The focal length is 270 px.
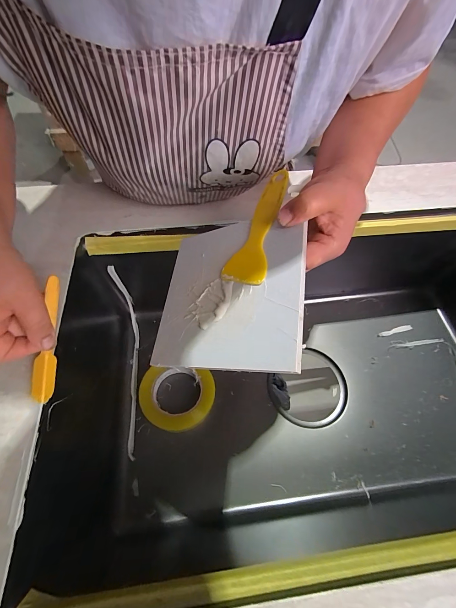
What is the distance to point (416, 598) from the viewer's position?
7.93 inches

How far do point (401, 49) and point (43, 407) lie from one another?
0.453 meters

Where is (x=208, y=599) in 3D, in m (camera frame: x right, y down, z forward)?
(-0.015, 0.224, 0.206)

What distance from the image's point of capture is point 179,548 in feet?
1.197

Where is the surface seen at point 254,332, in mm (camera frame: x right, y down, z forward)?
(22, 23, 220)

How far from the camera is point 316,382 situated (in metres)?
1.093

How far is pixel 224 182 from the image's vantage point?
0.320 m

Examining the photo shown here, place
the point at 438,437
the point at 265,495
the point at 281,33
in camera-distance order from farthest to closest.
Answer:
1. the point at 438,437
2. the point at 265,495
3. the point at 281,33

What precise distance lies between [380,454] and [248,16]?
1.803ft

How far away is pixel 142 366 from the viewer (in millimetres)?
497

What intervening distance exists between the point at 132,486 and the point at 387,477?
0.383 m

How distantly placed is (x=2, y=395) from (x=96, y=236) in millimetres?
224

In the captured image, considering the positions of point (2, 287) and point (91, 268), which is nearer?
point (2, 287)

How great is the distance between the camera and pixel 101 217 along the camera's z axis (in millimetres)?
395

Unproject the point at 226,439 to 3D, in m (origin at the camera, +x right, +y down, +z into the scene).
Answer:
(-0.003, 0.221, 0.445)

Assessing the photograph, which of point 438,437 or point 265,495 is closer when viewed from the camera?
point 265,495

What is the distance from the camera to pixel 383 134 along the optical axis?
29.0 centimetres

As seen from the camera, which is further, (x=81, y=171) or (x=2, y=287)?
(x=81, y=171)

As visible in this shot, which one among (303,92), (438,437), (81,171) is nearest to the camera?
(303,92)

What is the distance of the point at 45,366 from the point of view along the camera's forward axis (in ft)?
0.893

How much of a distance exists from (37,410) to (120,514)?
0.225 m

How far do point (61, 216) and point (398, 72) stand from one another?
17.22 inches

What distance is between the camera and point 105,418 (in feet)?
1.404
